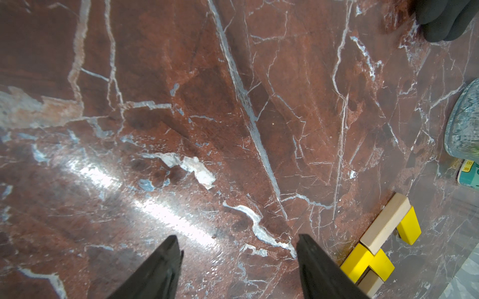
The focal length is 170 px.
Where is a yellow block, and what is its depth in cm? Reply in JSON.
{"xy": [360, 258], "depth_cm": 23.9}
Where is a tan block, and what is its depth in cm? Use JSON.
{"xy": [395, 211], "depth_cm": 24.2}
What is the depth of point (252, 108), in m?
0.133
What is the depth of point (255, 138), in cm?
14.0
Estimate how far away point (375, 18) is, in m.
0.156
